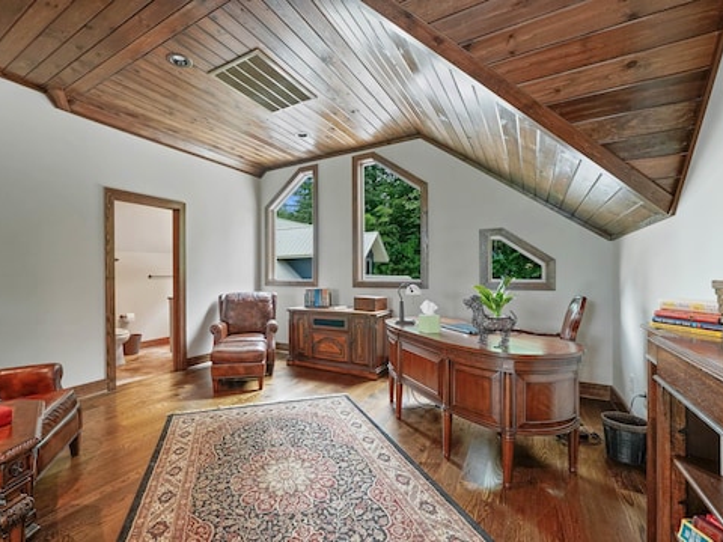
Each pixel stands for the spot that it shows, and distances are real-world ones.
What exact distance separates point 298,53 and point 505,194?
2.49 meters

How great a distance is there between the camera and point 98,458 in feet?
6.97

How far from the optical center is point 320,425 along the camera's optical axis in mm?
2695

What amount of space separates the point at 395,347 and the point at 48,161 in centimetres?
352

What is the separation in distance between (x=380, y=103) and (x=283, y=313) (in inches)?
125

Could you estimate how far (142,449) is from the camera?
2266mm

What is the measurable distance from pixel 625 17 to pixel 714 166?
0.79 m

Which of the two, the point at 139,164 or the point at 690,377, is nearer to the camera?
the point at 690,377

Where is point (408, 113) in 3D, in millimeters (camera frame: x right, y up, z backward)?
(441, 1574, -3559)

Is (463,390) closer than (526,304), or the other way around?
(463,390)

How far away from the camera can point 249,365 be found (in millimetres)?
3430

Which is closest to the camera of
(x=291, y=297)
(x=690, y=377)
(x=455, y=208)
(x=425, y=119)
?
(x=690, y=377)

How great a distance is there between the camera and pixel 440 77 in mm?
2067

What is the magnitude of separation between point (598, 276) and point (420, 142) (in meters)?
2.32

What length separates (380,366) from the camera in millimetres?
4046

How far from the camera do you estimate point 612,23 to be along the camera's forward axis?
1.32m

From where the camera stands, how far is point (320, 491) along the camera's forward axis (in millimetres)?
1891

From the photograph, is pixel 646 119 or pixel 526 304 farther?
pixel 526 304

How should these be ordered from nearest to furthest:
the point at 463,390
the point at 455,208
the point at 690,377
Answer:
the point at 690,377
the point at 463,390
the point at 455,208

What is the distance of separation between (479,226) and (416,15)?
2.75 m

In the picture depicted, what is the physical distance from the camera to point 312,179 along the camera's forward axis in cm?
500

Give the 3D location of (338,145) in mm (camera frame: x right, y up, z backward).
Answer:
(-338, 1617, -4478)

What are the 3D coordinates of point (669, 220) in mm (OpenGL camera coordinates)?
(1760, 292, -2228)
